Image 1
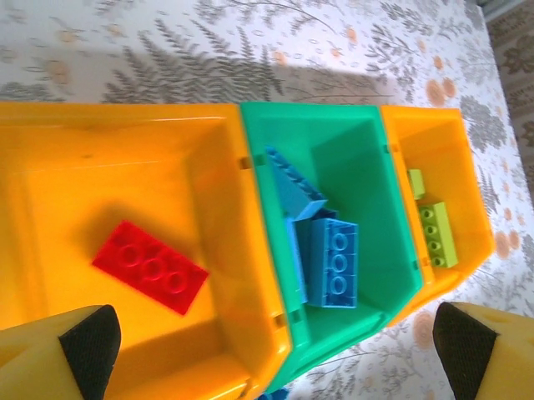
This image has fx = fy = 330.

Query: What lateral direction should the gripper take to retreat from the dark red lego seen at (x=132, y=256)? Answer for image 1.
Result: Right
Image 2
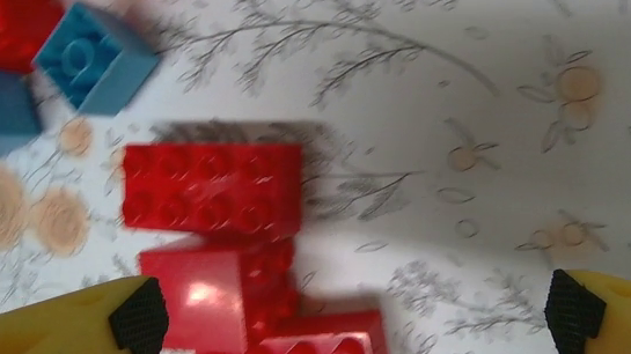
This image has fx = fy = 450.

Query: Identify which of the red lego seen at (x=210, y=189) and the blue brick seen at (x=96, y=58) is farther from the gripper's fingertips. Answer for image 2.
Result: The blue brick
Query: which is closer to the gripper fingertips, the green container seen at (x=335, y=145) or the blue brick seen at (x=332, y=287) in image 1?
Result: The blue brick
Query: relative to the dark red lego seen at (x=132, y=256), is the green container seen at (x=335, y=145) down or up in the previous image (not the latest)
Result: Up
